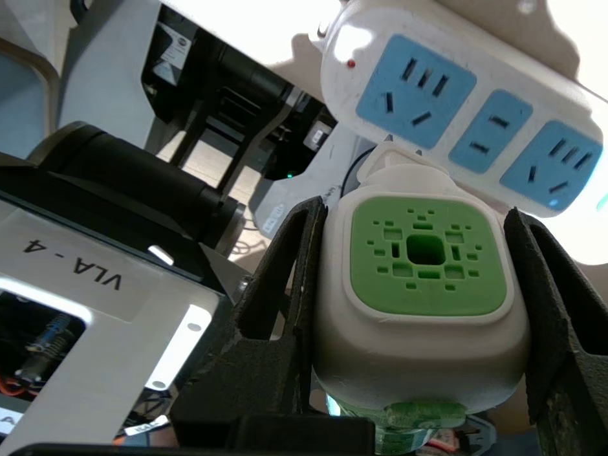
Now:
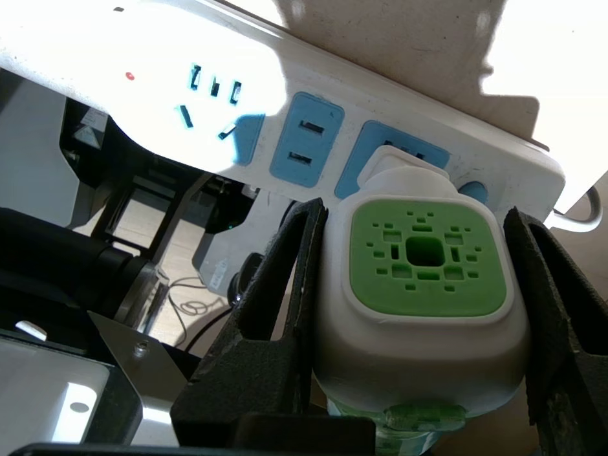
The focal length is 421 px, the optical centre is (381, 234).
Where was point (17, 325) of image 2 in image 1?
[149, 248]
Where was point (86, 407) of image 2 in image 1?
[200, 328]
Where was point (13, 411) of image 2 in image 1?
[151, 322]
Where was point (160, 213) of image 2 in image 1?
[223, 155]
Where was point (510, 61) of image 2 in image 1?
out of view
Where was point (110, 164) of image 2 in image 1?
[185, 102]
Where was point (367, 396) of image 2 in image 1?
on the gripper
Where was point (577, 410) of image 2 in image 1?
on the gripper
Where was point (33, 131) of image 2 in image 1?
[118, 62]
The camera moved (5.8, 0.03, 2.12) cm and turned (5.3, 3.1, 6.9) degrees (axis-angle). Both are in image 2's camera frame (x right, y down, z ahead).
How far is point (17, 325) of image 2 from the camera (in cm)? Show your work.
Match in image 1: (149, 248)
Lens distortion: small
Without the rotation = (149, 248) rotated by (-5.3, -3.1, -6.9) degrees = (122, 319)
Disparity in x = 122 - 17 = 105 px
Pixels from centre = 122 - 381 = -259 px
Depth = (focal length × move right - pixels from centre × move ahead) / disparity = (421 × 5.8 - (-259) × 2.12) / 105 = (2441.8 - (-549.08)) / 105 = 2990.88 / 105 = 28.5 cm
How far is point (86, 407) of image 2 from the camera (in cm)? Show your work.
Match in image 1: (200, 328)
Lens distortion: small
Without the rotation = (200, 328) rotated by (-5.3, -3.1, -6.9) degrees = (183, 397)
Disparity in x = 183 - 86 = 97 px
Pixels from centre = 183 - 381 = -198 px
Depth = (focal length × move right - pixels from centre × move ahead) / disparity = (421 × 5.8 - (-198) × 2.12) / 97 = (2441.8 - (-419.76)) / 97 = 2861.56 / 97 = 29.5 cm
